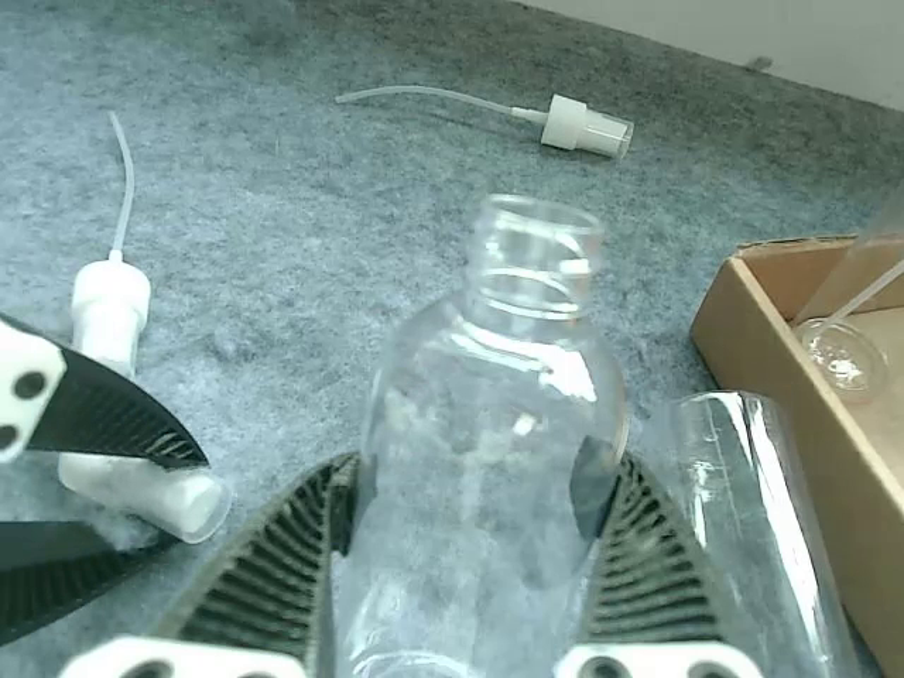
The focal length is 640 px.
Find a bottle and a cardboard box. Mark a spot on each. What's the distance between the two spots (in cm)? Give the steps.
Bottle: pixel (497, 423), depth: about 11.2 cm
Cardboard box: pixel (849, 444), depth: about 17.6 cm
Gap in the image plane: about 10.1 cm
Depth gap = 17.6 - 11.2 = 6.4 cm
Straight-line distance = sqrt(gap in the image plane^2 + depth gap^2) = sqrt(10.1^2 + 6.4^2) = 12.0 cm
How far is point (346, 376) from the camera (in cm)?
22.1
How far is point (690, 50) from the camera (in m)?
0.394
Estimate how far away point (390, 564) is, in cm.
12.1
